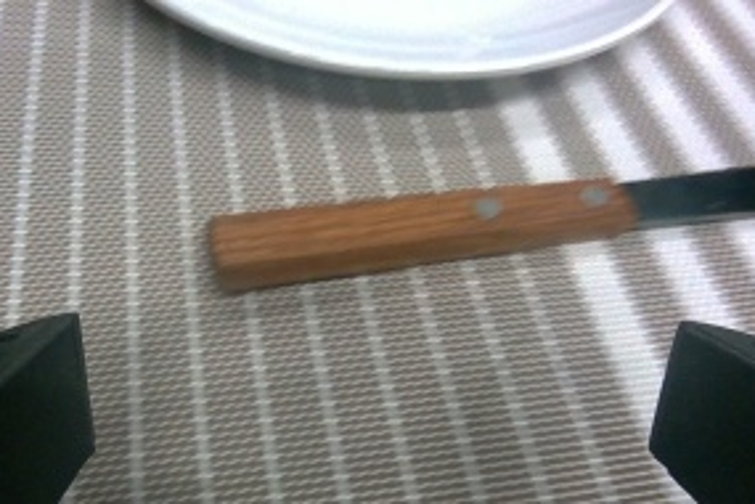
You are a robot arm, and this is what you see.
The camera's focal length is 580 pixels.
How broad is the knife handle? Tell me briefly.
About 15 mm, judging by the image.
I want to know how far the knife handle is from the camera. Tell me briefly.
I'd say 128 mm.
